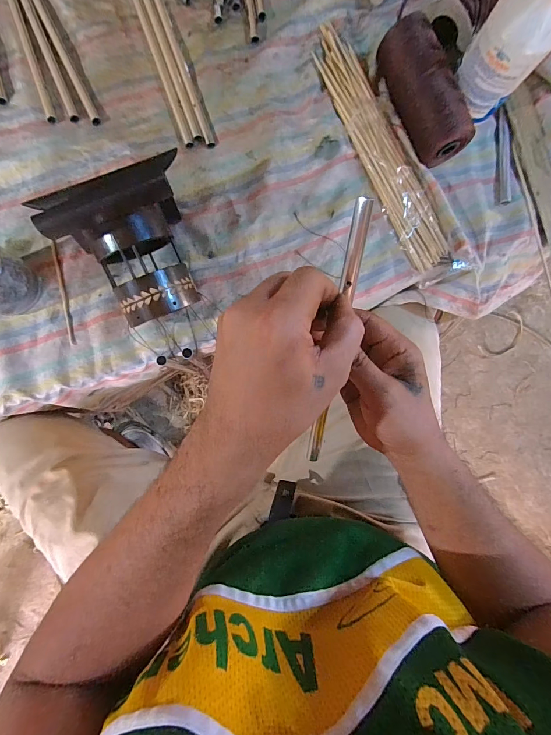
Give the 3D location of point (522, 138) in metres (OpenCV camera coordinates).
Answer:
(0.317, -0.293, 0.450)

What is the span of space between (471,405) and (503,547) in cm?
72.9

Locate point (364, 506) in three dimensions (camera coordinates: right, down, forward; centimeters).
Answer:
(11.6, 18.0, 45.5)

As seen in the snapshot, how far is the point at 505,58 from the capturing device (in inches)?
14.26

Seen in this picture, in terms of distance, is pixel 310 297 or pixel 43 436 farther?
pixel 43 436

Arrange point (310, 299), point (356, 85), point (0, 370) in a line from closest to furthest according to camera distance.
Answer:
point (310, 299) → point (0, 370) → point (356, 85)

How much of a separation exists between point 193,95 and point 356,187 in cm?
23.3

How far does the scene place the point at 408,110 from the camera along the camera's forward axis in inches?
17.13

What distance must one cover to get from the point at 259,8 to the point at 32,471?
644 mm

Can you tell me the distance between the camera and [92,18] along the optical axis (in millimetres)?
436

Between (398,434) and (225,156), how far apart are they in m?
0.393

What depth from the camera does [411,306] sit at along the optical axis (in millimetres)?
476

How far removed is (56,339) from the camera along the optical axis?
411 mm

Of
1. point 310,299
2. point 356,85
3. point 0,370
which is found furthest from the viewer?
point 356,85

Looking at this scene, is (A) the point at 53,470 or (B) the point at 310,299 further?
(A) the point at 53,470

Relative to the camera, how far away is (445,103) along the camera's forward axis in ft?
1.320

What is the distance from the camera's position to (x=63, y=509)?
1.389 ft

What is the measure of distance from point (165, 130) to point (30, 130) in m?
0.160

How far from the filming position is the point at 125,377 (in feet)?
1.436

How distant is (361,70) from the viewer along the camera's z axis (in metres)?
0.444

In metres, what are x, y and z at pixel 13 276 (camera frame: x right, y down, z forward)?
(-0.288, -0.100, 0.385)

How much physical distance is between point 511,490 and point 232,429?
1.042m

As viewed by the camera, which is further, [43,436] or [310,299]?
[43,436]
